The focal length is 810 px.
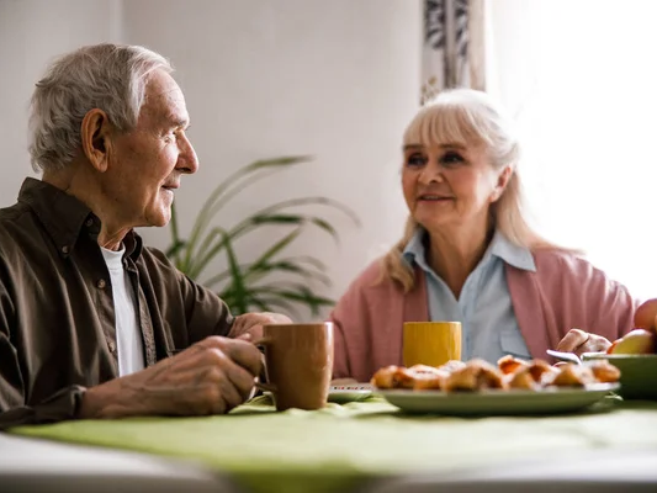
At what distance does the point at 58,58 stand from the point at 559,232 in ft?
7.64

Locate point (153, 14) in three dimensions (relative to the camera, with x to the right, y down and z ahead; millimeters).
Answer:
(-838, -1112, 3868)

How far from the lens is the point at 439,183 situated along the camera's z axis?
273cm

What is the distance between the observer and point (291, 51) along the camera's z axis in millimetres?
3768

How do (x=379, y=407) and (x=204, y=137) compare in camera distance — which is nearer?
(x=379, y=407)

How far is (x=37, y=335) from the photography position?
130cm

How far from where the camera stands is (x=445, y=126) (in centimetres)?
271

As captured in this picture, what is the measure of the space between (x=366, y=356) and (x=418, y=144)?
0.74 meters

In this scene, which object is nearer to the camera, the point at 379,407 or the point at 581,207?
the point at 379,407

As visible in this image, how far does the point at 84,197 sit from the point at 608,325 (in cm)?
163

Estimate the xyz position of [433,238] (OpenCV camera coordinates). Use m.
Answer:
(0.36, -0.03, 2.76)

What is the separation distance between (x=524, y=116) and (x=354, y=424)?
2.82 meters

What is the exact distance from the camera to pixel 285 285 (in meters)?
3.62

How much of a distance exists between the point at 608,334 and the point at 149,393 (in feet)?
5.83

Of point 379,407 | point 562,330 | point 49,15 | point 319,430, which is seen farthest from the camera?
point 49,15

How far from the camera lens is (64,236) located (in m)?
1.42

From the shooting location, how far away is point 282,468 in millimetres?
580

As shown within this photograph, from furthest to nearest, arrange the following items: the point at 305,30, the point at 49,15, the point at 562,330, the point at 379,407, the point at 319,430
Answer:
the point at 305,30 → the point at 49,15 → the point at 562,330 → the point at 379,407 → the point at 319,430

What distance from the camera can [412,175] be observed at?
276cm

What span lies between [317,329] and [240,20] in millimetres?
2961

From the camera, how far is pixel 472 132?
271 cm

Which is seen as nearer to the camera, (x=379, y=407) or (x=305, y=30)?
(x=379, y=407)

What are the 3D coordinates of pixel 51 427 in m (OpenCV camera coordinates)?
(-0.31, 0.20, 0.89)
